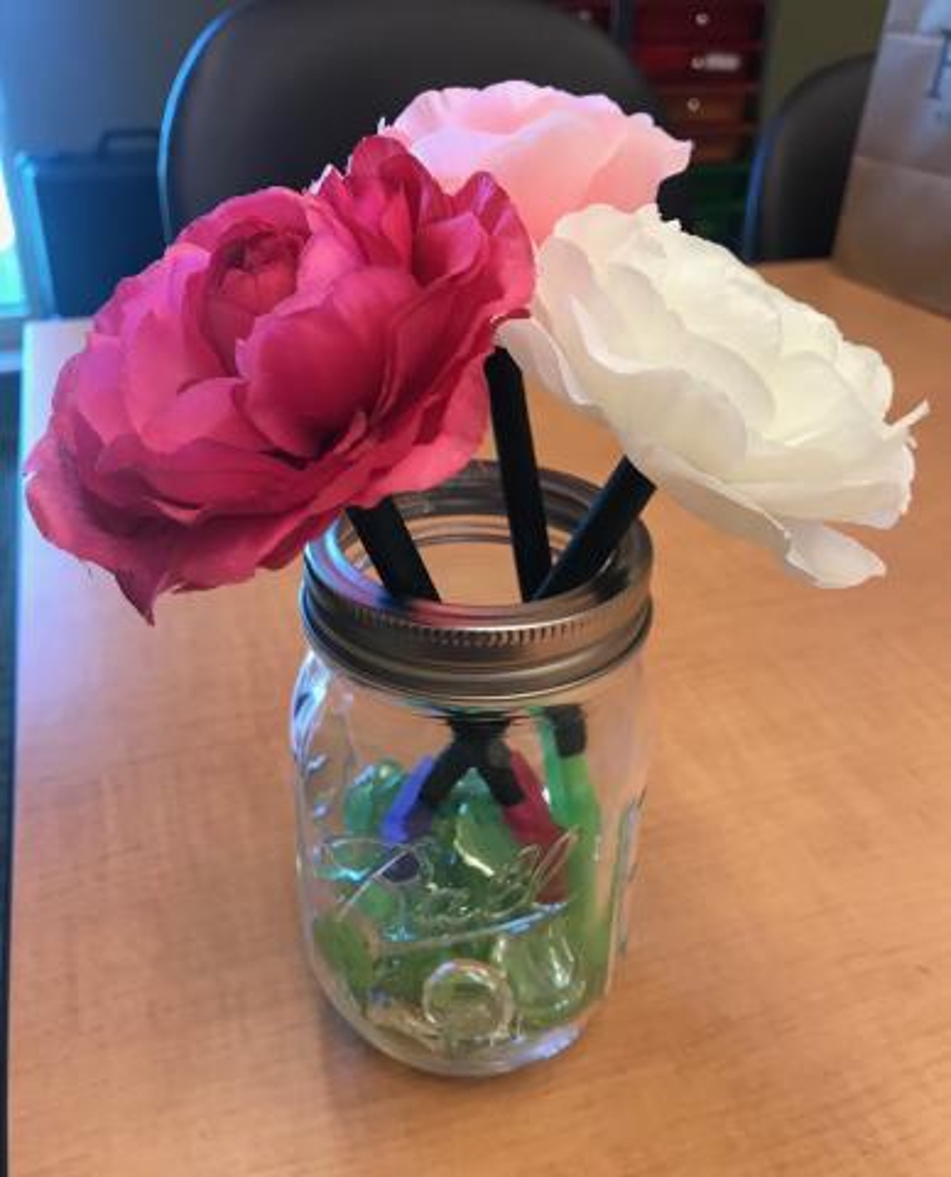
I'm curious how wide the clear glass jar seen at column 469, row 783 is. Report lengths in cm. Maybe 8.0 centimetres.
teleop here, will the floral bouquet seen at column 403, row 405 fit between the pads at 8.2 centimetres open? no
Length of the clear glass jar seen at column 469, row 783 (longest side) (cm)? Looks like 14.1 centimetres.
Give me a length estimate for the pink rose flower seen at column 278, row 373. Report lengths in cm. 10.4 centimetres.
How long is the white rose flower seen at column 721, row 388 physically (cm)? close to 8.6 centimetres
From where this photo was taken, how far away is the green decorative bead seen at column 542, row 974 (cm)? About 44.2 centimetres.
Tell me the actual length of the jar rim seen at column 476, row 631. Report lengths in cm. I make the jar rim seen at column 476, row 631 about 7.2 centimetres.
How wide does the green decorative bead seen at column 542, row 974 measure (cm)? Somewhere near 1.8 centimetres.
